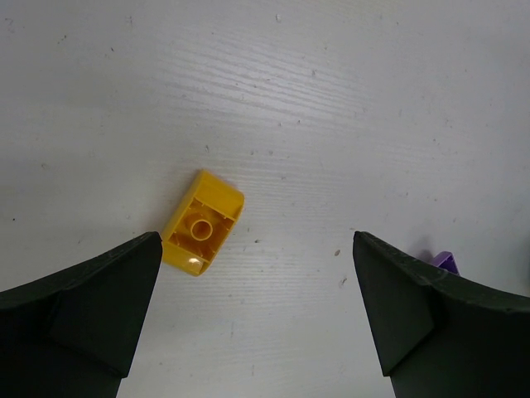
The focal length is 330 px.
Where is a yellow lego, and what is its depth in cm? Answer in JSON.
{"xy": [195, 232], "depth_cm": 19.5}
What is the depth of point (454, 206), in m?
0.30
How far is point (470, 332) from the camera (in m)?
0.06
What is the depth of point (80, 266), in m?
0.10
